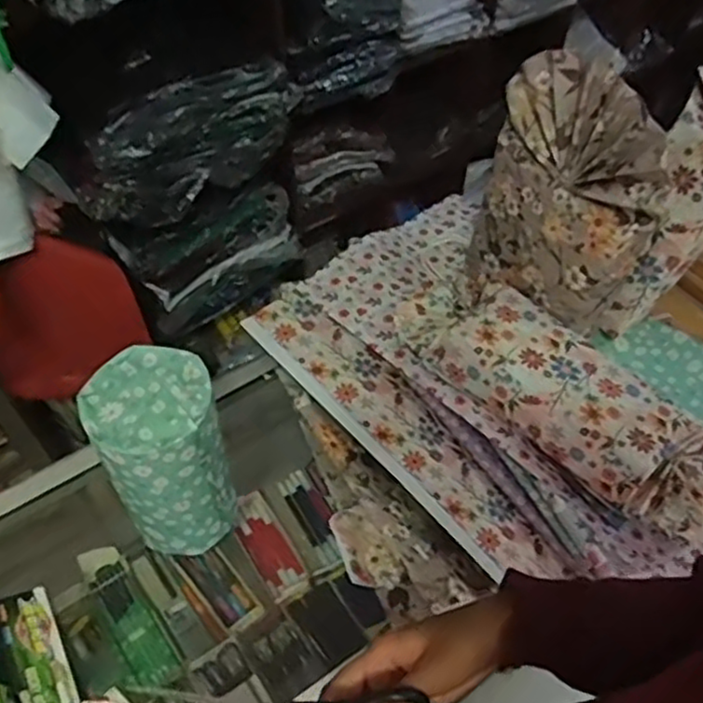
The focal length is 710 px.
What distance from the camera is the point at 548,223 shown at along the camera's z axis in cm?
73.0

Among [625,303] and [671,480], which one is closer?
[671,480]

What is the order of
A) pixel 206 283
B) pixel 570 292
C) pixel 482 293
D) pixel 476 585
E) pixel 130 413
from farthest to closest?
pixel 206 283 → pixel 482 293 → pixel 570 292 → pixel 476 585 → pixel 130 413

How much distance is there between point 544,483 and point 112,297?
89.5cm

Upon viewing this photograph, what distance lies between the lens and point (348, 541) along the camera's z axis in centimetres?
70.8

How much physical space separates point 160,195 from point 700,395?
3.039 feet

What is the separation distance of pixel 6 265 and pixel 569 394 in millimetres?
940

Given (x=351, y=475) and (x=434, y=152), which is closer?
(x=351, y=475)

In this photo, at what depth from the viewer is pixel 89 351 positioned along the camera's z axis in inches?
52.35

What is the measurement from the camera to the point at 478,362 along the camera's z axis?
28.96 inches

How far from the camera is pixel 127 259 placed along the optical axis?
1445 millimetres

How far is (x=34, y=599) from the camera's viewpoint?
0.678 meters

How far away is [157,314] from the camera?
4.784ft

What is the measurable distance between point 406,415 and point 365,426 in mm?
56

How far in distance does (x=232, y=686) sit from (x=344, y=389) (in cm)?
37.9

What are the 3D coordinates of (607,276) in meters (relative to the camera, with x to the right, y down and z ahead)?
(0.258, -0.074, 0.714)

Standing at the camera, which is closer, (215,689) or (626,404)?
(626,404)

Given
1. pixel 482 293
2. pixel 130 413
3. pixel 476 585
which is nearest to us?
pixel 130 413

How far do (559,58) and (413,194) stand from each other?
129.4 centimetres

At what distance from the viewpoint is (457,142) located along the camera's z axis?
1.778 meters

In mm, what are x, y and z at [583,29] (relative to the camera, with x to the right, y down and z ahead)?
(560, -770, 1755)

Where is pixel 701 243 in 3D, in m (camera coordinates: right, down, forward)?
(0.374, -0.113, 0.756)

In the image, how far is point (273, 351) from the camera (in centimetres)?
81.3
